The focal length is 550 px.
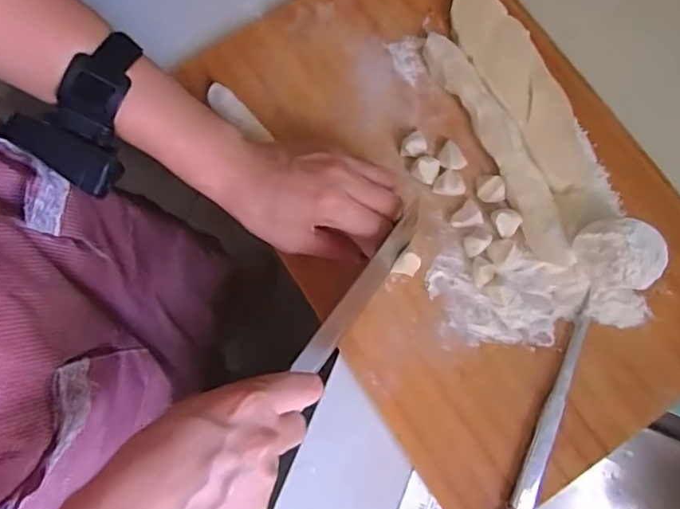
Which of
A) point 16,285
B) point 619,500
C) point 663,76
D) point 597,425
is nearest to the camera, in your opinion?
point 16,285

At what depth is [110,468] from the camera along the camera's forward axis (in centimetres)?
31.7

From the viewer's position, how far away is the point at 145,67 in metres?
0.38

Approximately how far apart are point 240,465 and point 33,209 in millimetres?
242

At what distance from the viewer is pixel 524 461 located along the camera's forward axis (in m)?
0.42

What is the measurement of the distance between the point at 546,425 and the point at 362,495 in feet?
0.51

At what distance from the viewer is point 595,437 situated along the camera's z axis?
16.53 inches

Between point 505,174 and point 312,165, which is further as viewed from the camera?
point 505,174

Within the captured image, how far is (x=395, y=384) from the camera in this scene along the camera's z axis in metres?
0.44

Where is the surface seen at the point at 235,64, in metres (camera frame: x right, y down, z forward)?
(-0.092, -0.171, 0.490)

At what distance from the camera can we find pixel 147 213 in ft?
1.95

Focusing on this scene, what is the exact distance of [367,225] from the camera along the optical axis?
1.287 ft

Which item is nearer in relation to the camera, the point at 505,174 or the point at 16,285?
the point at 16,285

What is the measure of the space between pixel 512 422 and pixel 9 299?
360mm

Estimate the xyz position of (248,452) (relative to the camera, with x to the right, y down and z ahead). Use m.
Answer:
(-0.050, 0.110, 0.323)

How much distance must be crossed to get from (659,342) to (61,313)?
1.482ft

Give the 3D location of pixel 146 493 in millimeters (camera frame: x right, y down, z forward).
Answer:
(-101, 125, 310)

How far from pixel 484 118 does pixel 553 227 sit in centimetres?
10.6

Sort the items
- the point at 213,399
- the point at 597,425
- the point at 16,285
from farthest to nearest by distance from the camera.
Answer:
the point at 597,425 > the point at 16,285 > the point at 213,399

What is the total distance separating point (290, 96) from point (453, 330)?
24.8cm

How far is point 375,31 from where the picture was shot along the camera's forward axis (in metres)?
0.48

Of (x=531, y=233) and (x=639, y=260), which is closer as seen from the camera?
(x=639, y=260)

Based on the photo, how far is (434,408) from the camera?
1.432 feet
